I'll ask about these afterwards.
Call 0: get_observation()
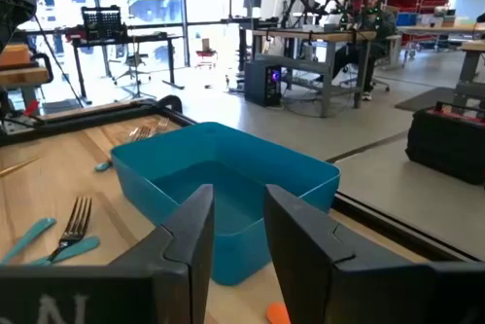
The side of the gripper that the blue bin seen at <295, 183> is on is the right.
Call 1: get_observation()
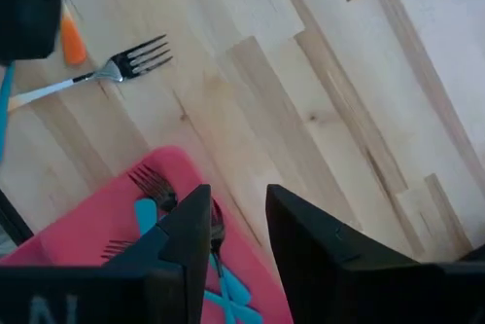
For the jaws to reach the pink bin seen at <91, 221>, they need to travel 0.13 m left, 0.12 m down and 0.17 m forward.
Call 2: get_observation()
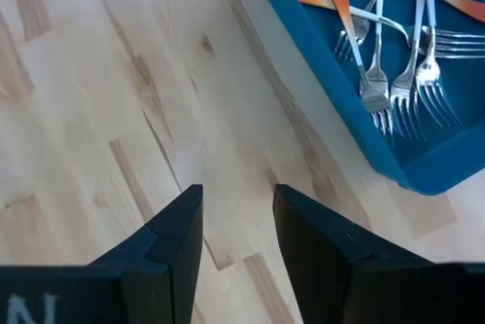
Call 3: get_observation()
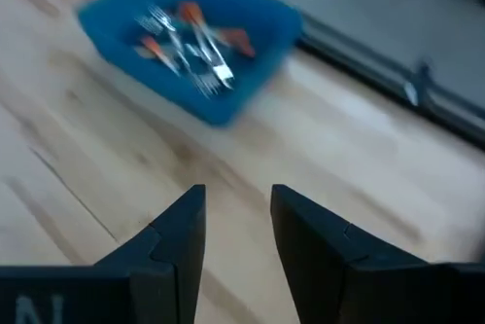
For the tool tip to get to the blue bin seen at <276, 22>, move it 0.07 m right, 0.06 m up and 0.38 m forward.
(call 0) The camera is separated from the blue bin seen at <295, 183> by 0.42 m.
